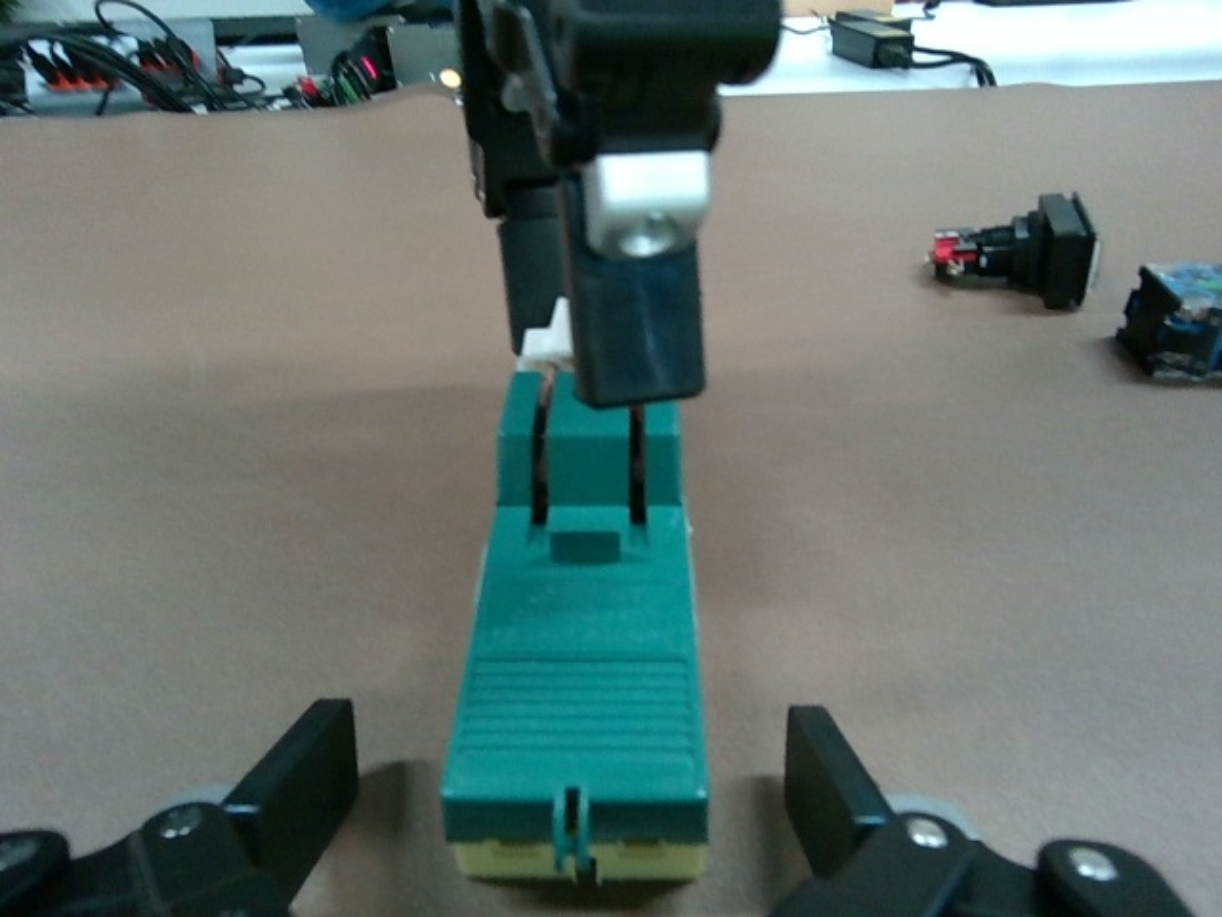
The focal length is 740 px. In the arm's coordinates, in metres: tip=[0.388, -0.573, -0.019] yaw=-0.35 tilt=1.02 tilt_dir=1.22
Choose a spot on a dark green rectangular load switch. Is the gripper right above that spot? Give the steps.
Dark green rectangular load switch: at (575, 671)
Where the gripper would land: (570, 746)
Error right in the picture ≈ 0.004 m
Error up in the picture ≈ -0.010 m (as if seen from straight overhead; perspective puts the point's pixel above the landing spot)
Picture right, in the arm's axes = (cos(yaw), sin(yaw)) = (cos(-0.35), sin(-0.35)) = (0.939, -0.343)
Picture up, in the arm's axes = (-sin(yaw), cos(yaw)) = (0.343, 0.939)
Move = error right × picture right + error up × picture up = 0.004 × (0.939, -0.343) + (-0.010) × (0.343, 0.939) = (0.000, -0.011) m
New position = tip + move = (0.388, -0.573) + (0.000, -0.011) = (0.388, -0.584) m
Length of the move = √(0.000² + (-0.011)²) = 0.011 m
Lined up (within 0.02 m)? 0.011 < 0.02, so yes
